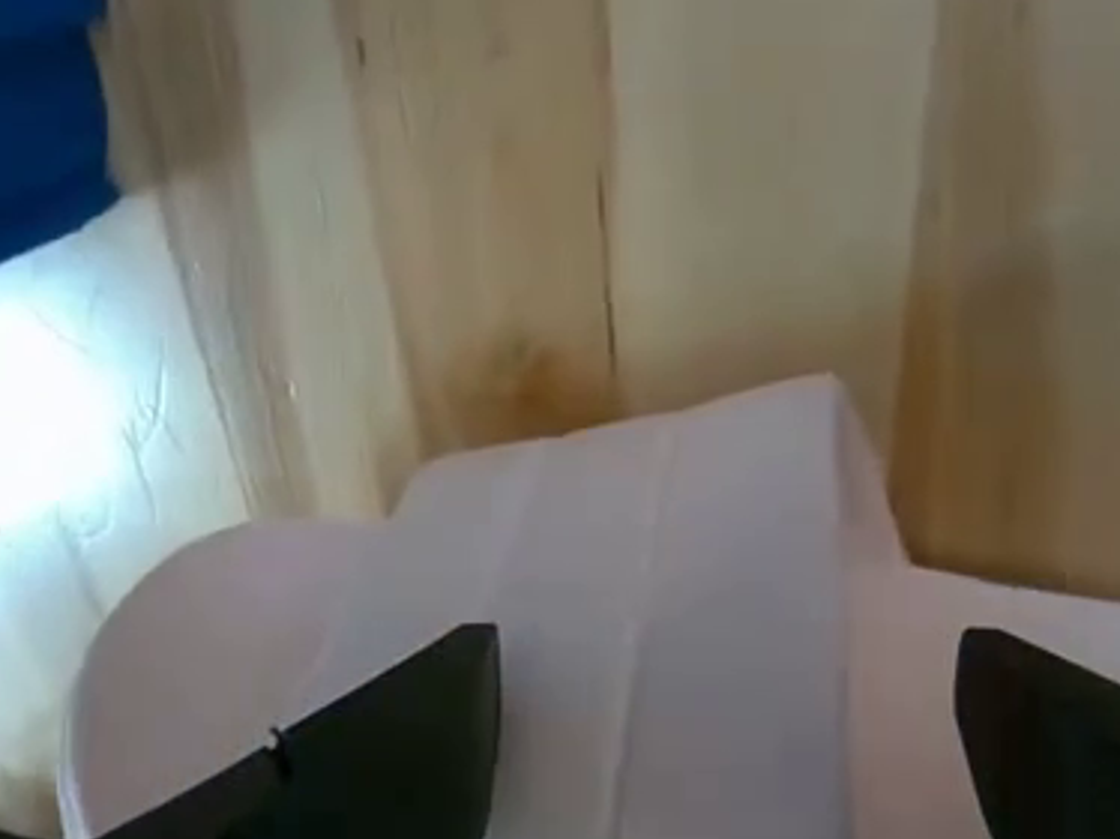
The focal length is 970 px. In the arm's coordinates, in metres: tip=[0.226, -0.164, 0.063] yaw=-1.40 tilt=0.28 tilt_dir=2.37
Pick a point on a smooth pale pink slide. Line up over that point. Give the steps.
Smooth pale pink slide: at (696, 696)
Spot straight below the gripper: (733, 666)
Error right in the image ≈ -0.004 m
Error up in the image ≈ -0.003 m
Image right, in the arm's axes = (cos(yaw), sin(yaw)) = (cos(-1.40), sin(-1.40)) = (0.170, -0.985)
Image up, in the arm's axes = (-sin(yaw), cos(yaw)) = (0.985, 0.170)
Move = error right × image right + error up × image up = -0.004 × (0.170, -0.985) + (-0.003) × (0.985, 0.170) = (-0.004, 0.003) m
Target = tip + move = (0.226, -0.164) + (-0.004, 0.003) = (0.222, -0.161) m
Length of the move = √((-0.004)² + 0.003²) = 0.005 m
Lined up before the move (within 0.02 m)? 0.005 < 0.02, so yes
